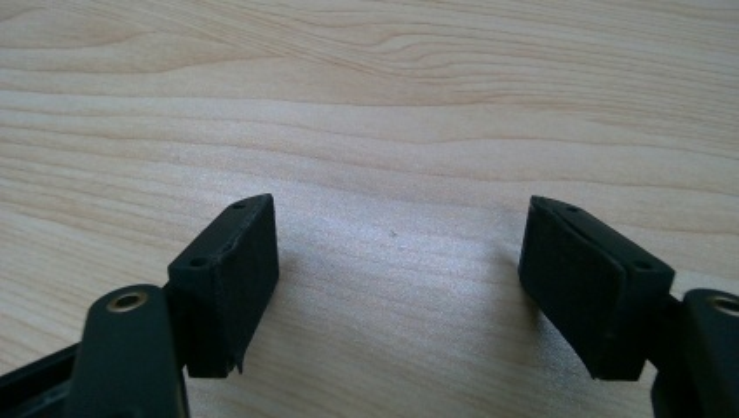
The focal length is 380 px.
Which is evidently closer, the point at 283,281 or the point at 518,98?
the point at 283,281

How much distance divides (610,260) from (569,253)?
0.034ft

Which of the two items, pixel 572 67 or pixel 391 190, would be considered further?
pixel 572 67

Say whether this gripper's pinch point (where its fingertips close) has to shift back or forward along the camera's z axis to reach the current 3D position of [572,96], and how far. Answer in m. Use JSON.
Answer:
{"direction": "forward", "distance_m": 0.024}

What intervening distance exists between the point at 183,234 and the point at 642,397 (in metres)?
0.126

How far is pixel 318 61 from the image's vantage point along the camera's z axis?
14.4 cm

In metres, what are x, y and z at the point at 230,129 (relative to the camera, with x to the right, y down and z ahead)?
(-0.047, -0.027, 0.128)

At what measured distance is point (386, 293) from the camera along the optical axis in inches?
4.00

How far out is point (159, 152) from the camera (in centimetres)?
12.3

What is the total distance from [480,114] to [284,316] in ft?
0.303

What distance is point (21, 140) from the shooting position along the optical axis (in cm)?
12.6

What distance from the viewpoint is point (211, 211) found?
11.3 cm

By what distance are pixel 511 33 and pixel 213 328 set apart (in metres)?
0.153

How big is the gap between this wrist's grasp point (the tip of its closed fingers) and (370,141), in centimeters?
3.3

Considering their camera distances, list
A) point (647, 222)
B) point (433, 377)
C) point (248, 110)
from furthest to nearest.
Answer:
point (248, 110) → point (647, 222) → point (433, 377)

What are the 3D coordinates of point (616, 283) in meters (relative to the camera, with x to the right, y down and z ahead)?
(0.041, 0.012, 0.062)

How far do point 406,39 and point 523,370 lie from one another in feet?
0.408

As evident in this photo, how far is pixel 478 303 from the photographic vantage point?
0.328 feet

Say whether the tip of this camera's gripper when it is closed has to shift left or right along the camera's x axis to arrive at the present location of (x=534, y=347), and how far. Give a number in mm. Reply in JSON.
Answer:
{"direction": "right", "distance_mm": 33}

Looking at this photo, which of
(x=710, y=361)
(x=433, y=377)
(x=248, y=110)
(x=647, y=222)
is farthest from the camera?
(x=248, y=110)

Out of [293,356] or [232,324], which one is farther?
[293,356]

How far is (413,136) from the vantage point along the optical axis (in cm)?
12.7

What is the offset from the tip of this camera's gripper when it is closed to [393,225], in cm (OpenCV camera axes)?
(-0.2, -0.2, -0.1)

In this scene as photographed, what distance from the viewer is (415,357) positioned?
0.094 meters

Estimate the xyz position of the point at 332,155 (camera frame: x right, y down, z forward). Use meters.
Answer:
(-0.012, -0.017, 0.123)

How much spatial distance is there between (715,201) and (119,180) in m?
0.185

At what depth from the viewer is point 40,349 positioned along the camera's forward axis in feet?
0.309
